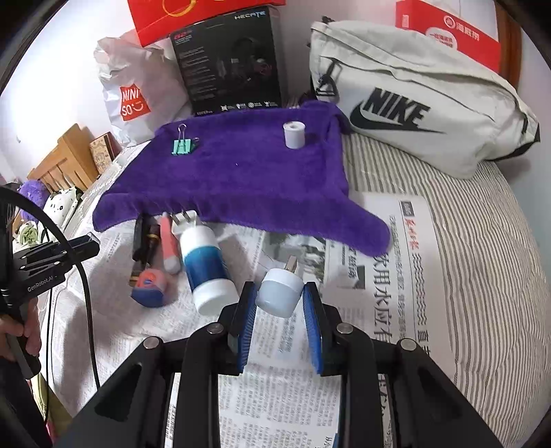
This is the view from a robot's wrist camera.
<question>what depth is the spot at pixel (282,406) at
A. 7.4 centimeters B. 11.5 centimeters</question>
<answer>B. 11.5 centimeters</answer>
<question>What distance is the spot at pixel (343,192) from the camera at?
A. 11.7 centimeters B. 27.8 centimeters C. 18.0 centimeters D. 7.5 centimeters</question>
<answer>C. 18.0 centimeters</answer>
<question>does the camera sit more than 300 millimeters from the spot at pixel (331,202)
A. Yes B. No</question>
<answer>B. No</answer>
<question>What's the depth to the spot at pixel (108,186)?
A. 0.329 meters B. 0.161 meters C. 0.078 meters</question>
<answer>A. 0.329 meters</answer>
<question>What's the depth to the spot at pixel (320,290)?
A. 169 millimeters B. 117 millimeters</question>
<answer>A. 169 millimeters</answer>
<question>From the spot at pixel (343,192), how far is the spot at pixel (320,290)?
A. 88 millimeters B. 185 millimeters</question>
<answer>A. 88 millimeters</answer>
